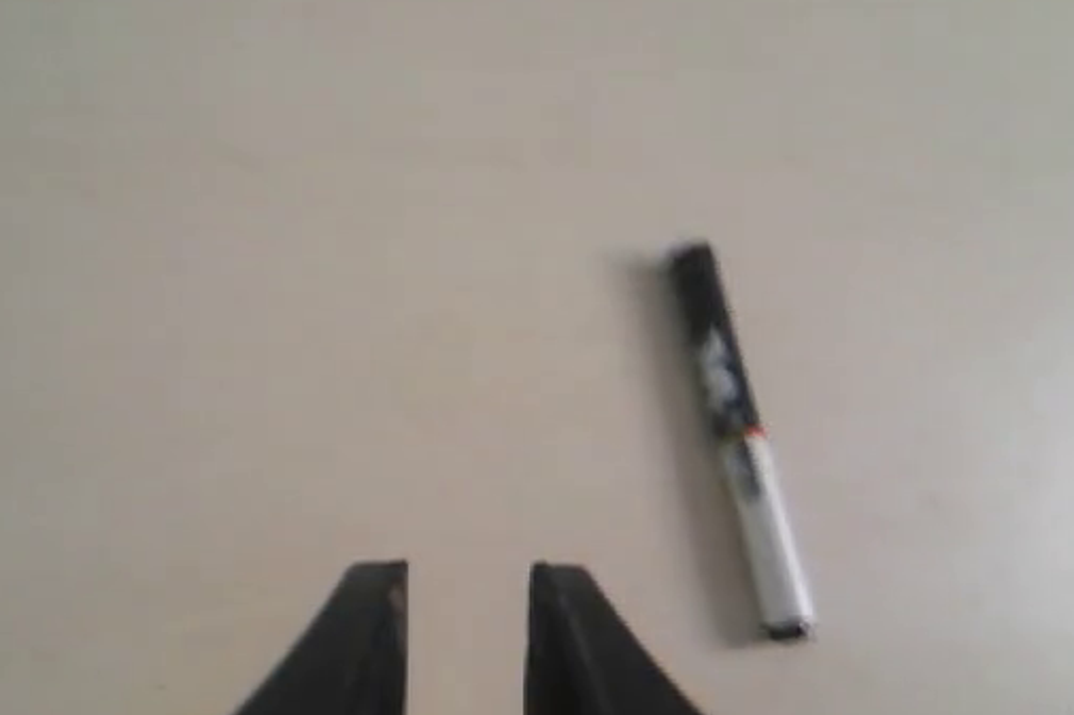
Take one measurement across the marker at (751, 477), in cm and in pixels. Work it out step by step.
Real size ≈ 13.9 cm
Endpoints: (689, 244), (794, 639)
Size in pixels = √((794 − 689)² + (639 − 244)²) = 409 px
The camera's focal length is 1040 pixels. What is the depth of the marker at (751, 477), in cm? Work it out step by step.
Depth = focal length × real size ÷ size in pixels = 1040 × 13.9 ÷ 409 = 35.3 cm
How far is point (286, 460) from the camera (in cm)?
32.3
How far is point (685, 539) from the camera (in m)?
0.347
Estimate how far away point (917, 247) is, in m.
0.410
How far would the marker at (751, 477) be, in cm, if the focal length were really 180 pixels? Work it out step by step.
Depth = focal length × real size ÷ size in pixels = 180 × 13.9 ÷ 409 = 6.1 cm
